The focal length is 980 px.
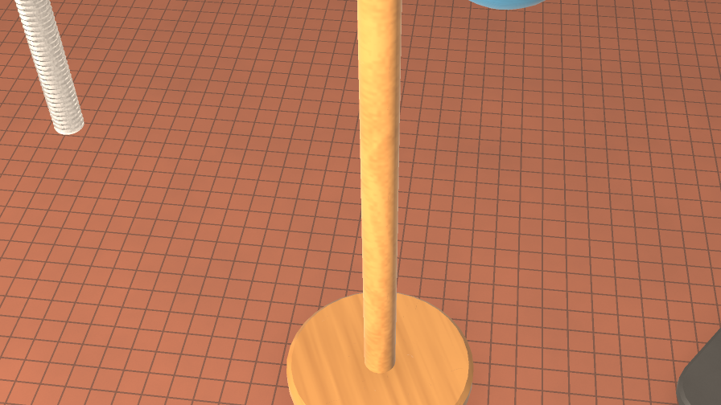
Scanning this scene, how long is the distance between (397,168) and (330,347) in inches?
6.51

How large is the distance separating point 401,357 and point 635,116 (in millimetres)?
301

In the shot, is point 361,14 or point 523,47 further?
point 523,47

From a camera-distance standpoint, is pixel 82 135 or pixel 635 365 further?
pixel 82 135

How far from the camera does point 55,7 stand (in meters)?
0.87

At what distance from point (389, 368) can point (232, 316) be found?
11.3cm

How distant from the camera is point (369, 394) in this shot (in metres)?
0.56

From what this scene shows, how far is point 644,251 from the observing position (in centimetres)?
65.6

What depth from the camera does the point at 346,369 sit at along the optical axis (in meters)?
0.58

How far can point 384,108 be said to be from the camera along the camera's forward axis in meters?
0.43

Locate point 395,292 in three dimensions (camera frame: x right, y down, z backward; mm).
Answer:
(19, 49, -529)

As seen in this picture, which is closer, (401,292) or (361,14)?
(361,14)

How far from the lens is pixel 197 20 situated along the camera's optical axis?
0.85 m

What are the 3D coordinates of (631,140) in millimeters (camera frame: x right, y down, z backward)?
(204, -47, -735)

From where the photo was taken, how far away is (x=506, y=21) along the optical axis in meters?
0.84

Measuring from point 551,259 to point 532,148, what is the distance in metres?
0.11

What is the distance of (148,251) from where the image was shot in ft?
2.17
